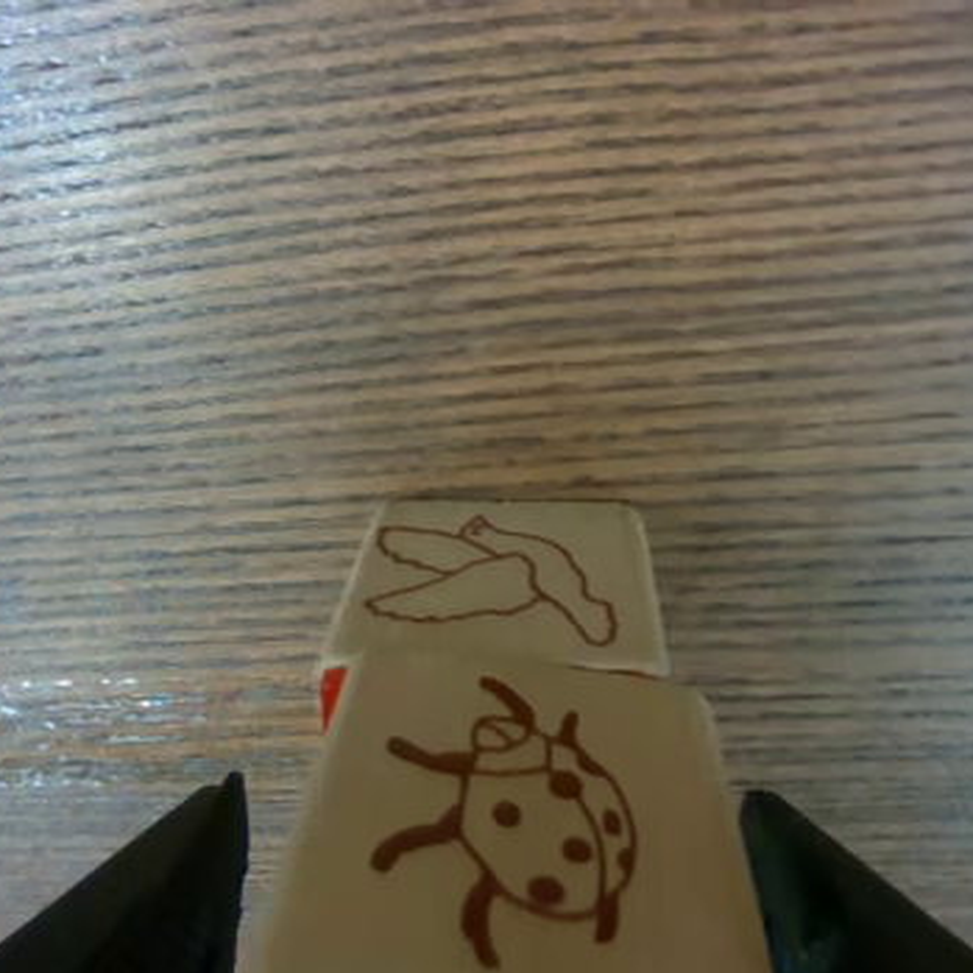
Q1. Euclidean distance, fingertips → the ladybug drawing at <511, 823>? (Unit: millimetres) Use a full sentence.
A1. The gap between the jaw tips and the ladybug drawing at <511, 823> is about 37 mm.

